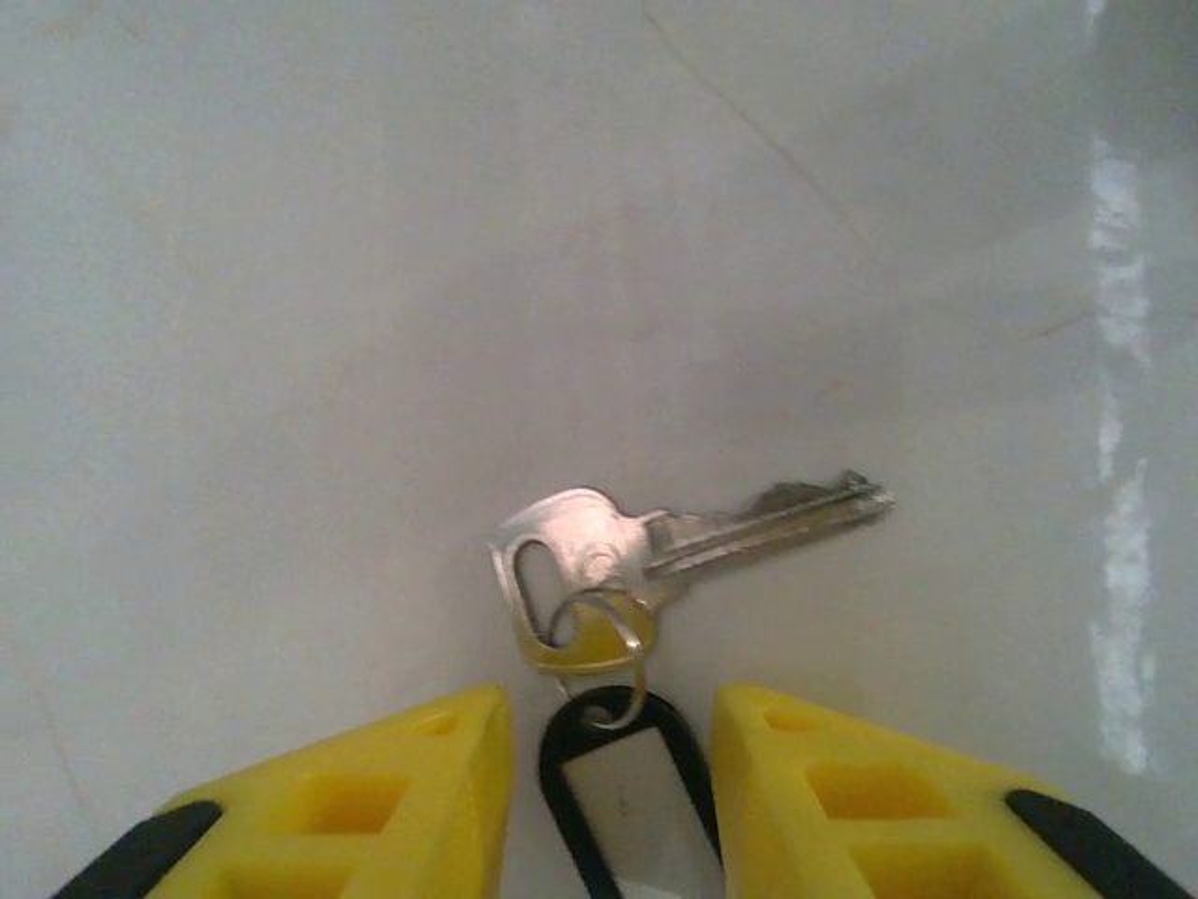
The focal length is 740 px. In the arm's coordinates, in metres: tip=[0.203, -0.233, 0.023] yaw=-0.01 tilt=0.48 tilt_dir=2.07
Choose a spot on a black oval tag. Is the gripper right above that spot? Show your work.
Black oval tag: at (628, 815)
Where the gripper would land: (625, 701)
Gap right in the picture ~ 0.000 m
Gap up in the picture ~ -0.017 m
Picture right, in the arm's axes = (cos(yaw), sin(yaw)) = (cos(-0.01), sin(-0.01)) = (1.000, -0.010)
Picture up, in the arm's axes = (-sin(yaw), cos(yaw)) = (0.010, 1.000)
Move = gap right * picture right + gap up * picture up = 0.000 * (1.000, -0.010) + (-0.017) * (0.010, 1.000) = (0.000, -0.017) m
Goal = tip + move = (0.203, -0.233) + (0.000, -0.017) = (0.203, -0.250) m
Length of the move = sqrt(0.000**2 + (-0.017)**2) = 0.017 m
Lined up (within 0.02 m)? 0.017 < 0.02, so yes
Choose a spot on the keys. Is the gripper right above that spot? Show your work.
Keys: at (599, 544)
Where the gripper would land: (625, 701)
Gap right in the picture ~ -0.003 m
Gap up in the picture ~ 0.021 m
Picture right, in the arm's axes = (cos(yaw), sin(yaw)) = (cos(-0.01), sin(-0.01)) = (1.000, -0.010)
Picture up, in the arm's axes = (-sin(yaw), cos(yaw)) = (0.010, 1.000)
Move = gap right * picture right + gap up * picture up = -0.003 * (1.000, -0.010) + 0.021 * (0.010, 1.000) = (-0.003, 0.021) m
Goal = tip + move = (0.203, -0.233) + (-0.003, 0.021) = (0.200, -0.212) m
Length of the move = sqrt((-0.003)**2 + 0.021**2) = 0.021 m
Lined up (within 0.02 m)? 0.021 >= 0.02, so no
